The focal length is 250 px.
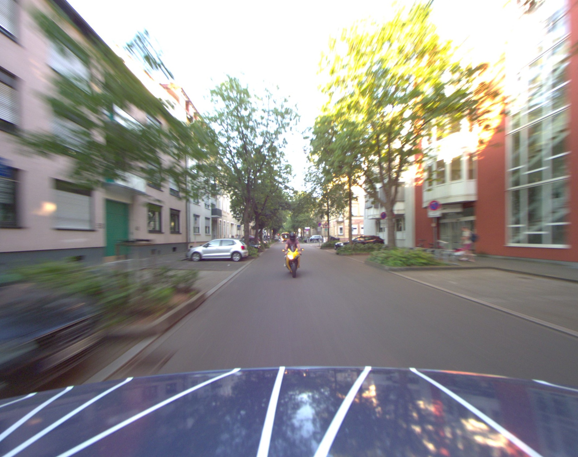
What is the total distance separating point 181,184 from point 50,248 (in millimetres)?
6658

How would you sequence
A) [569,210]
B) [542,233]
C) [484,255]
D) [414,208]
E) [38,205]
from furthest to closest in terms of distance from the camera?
[414,208], [484,255], [542,233], [569,210], [38,205]

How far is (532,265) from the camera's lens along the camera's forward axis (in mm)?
11832

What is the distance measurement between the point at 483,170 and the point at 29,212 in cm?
2104

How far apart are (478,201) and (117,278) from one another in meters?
17.9

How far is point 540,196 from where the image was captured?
530 inches

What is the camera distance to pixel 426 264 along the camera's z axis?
441 inches

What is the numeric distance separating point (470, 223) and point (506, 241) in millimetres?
6926

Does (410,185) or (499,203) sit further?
(410,185)

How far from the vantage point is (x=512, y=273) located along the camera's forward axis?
32.4 feet

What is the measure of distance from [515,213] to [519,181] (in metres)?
2.86

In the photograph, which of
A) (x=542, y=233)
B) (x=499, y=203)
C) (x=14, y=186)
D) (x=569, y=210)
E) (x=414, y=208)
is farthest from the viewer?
(x=414, y=208)

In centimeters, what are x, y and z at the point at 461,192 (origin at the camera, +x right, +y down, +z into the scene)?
(1020, -210, 1554)

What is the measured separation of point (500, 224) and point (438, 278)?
22.1 ft

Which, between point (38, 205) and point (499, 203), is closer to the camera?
point (38, 205)

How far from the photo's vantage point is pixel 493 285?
8507 mm

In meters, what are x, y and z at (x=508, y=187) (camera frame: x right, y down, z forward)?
(11.08, -2.04, 13.36)

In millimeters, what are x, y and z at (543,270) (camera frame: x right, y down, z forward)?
(10235, 1724, 10492)

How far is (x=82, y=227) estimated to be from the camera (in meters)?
10.8

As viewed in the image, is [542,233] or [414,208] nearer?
[542,233]

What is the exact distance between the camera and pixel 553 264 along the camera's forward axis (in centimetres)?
1100

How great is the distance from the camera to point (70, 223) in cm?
1026

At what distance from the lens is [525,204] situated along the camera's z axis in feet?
40.8
